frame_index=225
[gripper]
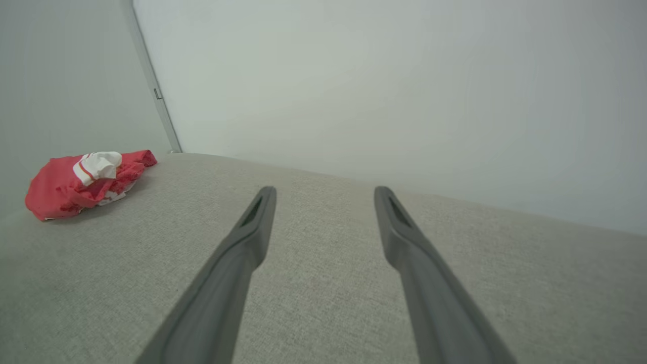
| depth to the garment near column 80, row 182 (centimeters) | 32 |
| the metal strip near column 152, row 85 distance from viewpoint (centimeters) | 83 |
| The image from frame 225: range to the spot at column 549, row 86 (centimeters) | 38 |
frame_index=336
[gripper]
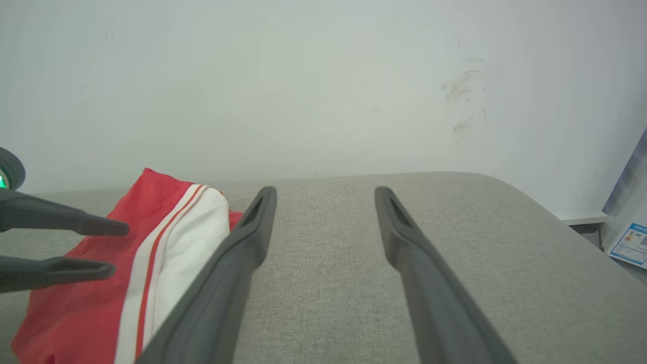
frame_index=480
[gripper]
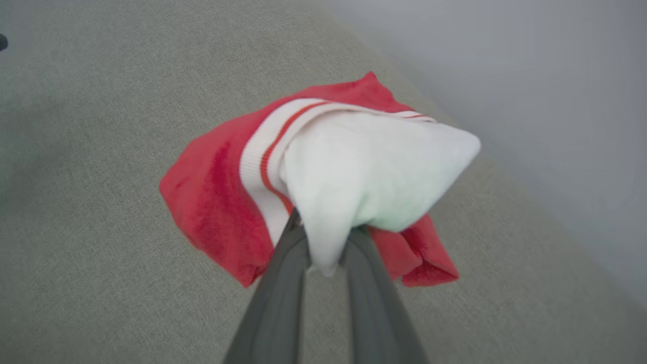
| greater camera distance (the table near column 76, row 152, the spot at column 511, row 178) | spot at column 511, row 178 |
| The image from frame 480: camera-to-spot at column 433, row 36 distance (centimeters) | 42 |
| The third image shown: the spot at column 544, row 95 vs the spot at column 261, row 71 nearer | spot at column 261, row 71 |
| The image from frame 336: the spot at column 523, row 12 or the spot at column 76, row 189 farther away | spot at column 76, row 189 |
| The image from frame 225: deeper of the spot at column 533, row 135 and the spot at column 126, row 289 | spot at column 533, row 135 |
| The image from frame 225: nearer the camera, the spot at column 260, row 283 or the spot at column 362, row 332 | spot at column 362, row 332 |
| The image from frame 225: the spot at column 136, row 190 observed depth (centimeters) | 40 |
